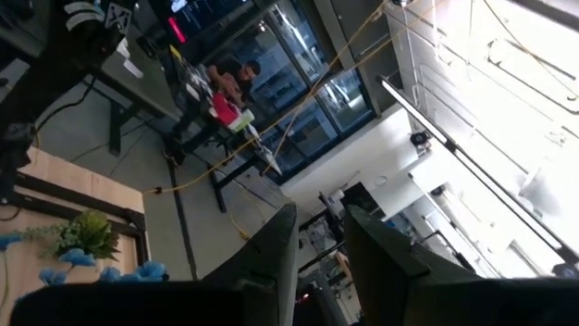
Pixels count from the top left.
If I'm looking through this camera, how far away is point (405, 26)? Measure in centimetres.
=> It's roughly 358 cm from the lens.
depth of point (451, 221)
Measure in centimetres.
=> Roughly 474 cm.
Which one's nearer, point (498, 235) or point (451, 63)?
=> Point (451, 63) is nearer the lens.
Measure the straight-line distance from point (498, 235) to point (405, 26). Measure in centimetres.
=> The distance is about 335 cm.
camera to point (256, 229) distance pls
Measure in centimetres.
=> Close to 378 cm.
